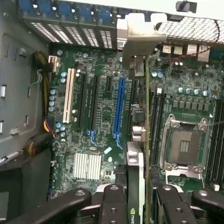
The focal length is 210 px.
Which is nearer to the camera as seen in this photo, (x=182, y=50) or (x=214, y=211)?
(x=214, y=211)

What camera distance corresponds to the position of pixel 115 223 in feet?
0.25

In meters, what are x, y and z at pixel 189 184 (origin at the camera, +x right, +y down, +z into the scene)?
(0.133, 0.125, 0.342)

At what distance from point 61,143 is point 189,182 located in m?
0.23

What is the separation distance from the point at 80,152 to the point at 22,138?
98 millimetres

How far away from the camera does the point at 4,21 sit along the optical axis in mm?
209

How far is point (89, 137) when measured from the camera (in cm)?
34.3

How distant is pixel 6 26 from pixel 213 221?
0.792 ft

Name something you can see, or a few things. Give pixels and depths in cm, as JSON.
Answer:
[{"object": "processor socket", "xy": [183, 145], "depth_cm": 33.8}, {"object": "gpu", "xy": [135, 154], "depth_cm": 14.4}]

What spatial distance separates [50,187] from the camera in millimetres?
351

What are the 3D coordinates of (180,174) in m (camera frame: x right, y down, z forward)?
(0.112, 0.103, 0.331)

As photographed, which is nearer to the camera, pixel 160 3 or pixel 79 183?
pixel 160 3

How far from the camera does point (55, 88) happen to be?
341 millimetres

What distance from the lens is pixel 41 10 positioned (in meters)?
0.22

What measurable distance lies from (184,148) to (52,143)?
0.725 ft

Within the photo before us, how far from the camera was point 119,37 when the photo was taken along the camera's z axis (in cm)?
25.9

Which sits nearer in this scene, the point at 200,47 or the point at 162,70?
the point at 200,47

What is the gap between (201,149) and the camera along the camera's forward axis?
0.34m
